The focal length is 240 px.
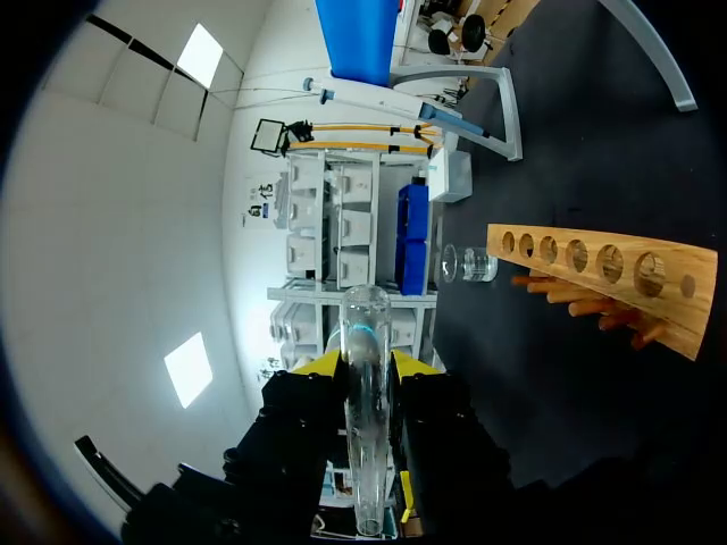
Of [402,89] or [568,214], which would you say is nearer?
[568,214]

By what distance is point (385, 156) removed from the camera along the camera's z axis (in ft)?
6.877

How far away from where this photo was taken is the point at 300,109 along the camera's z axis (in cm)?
209.9

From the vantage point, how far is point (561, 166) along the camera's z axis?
0.190 meters

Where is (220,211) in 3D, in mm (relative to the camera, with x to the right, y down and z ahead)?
(-1651, -598, 2279)

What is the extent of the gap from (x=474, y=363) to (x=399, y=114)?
1.479 feet

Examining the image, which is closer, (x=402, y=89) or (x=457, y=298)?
(x=457, y=298)

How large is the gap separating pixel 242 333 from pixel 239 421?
1401mm

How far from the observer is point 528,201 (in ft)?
0.879

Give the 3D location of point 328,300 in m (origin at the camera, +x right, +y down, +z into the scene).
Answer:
(-0.315, 0.282, 1.892)

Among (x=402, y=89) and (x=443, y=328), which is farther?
(x=402, y=89)

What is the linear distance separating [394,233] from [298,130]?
4.372 feet

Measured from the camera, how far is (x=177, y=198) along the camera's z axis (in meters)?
1.549

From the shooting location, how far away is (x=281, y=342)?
199.5 cm

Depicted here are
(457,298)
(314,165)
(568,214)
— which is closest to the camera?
(568,214)

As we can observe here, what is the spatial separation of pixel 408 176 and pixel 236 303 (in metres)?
2.353

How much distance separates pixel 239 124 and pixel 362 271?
2240mm

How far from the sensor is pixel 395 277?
2279 mm

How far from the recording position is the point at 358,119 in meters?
2.111

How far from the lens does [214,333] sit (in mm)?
2207

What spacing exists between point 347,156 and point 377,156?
400 millimetres

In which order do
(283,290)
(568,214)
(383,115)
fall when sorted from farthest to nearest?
(383,115) → (283,290) → (568,214)

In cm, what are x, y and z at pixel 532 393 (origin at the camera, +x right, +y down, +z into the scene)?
(21.4, 16.8, 22.4)
